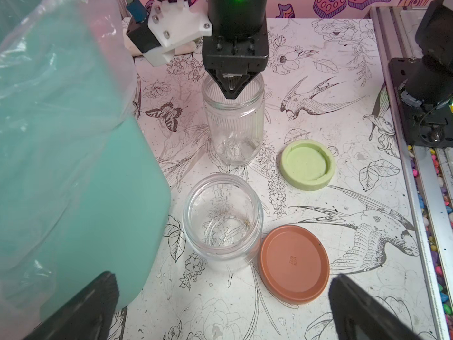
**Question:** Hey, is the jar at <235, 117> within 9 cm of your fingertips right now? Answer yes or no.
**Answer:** No

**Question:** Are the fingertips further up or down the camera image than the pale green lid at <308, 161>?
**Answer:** Down

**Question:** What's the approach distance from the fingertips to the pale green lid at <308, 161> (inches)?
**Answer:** 10 in

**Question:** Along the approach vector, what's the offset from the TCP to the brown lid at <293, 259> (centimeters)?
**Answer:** 12 cm

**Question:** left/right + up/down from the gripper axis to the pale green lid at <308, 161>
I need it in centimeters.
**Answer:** 13 cm to the right, 6 cm down

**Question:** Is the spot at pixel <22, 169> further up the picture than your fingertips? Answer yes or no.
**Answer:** Yes

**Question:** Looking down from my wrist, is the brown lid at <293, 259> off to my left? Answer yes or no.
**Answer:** No

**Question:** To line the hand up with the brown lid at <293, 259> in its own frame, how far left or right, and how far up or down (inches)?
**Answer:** 3 in to the right, 5 in down

